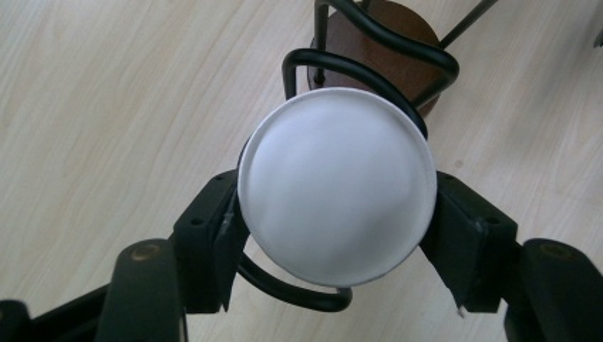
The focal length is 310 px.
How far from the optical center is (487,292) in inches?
2.84

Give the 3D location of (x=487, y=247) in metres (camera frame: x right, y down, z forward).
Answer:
(0.041, 0.017, 0.068)

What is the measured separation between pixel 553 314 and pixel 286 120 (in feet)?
0.22

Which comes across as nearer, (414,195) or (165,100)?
(414,195)

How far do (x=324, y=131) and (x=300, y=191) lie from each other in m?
0.02

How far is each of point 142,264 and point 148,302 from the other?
1.2 cm

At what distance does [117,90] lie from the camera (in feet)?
0.81

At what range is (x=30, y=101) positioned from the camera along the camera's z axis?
9.67 inches

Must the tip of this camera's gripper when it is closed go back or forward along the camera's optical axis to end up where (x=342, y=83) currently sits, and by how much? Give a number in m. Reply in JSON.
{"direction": "forward", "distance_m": 0.122}

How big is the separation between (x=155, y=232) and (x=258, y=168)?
19.5 cm

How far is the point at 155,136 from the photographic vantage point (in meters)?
0.24

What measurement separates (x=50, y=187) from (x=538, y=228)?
0.39 metres

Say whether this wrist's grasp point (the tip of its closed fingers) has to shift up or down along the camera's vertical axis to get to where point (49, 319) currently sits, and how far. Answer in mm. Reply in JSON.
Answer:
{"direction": "down", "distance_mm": 21}

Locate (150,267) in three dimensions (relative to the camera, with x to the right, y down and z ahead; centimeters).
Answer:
(-3.0, 1.9, 6.2)

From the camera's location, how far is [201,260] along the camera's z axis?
0.07 m

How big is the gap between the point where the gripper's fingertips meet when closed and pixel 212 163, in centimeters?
15.4

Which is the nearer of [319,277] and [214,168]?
[319,277]

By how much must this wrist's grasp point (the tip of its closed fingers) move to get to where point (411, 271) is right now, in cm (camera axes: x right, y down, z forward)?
(7.6, 7.1, 12.7)

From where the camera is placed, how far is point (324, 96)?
3.24 inches

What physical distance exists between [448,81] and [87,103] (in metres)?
0.26

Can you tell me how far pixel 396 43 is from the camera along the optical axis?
0.12 meters

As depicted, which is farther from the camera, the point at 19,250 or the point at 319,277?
the point at 19,250

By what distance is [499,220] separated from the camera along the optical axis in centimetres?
6.9

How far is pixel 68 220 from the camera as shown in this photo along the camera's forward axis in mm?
241

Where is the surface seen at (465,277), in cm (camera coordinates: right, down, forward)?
(3.9, 2.5, 7.3)
